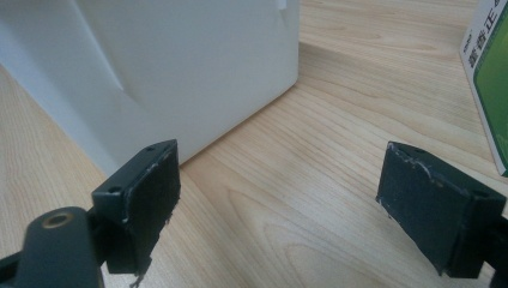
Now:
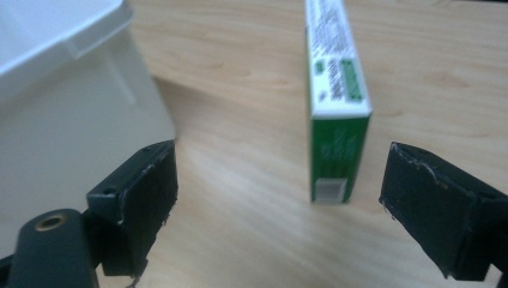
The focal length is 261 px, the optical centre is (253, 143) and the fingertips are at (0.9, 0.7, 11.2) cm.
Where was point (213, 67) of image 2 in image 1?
[334, 29]
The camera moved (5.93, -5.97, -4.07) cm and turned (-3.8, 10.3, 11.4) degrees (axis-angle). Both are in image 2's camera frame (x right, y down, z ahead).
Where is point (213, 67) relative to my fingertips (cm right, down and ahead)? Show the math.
In image 1: (334, 29)
Lens distortion: small
With the camera's turn undone = (334, 29) rotated by (3.8, -10.3, -11.4) degrees = (261, 2)
Parallax in y = 2 - 67 = -65 px
Pixels from centre = 2 - 143 = -141 px
Depth = (focal length × move down - pixels from centre × move ahead) / parallax = (261 × (-5.97) - (-141) × (-4.07)) / (-65) = (-1558.17 - 573.87) / (-65) = -2132.04 / (-65) = 32.8 cm
Right of the camera = (x - centre x) × depth / focal length = (213 - 253) × 32.8 / 261 = -5.0 cm
Down from the camera = (y - centre y) × depth / focal length = (67 - 143) × 32.8 / 261 = -9.6 cm
Offset = (right, down, depth) - fingertips = (-5.0, -9.6, 32.8) - (0.9, 0.7, 11.2) = (-5.9, -10.3, 21.6) cm
Between the fingers? no
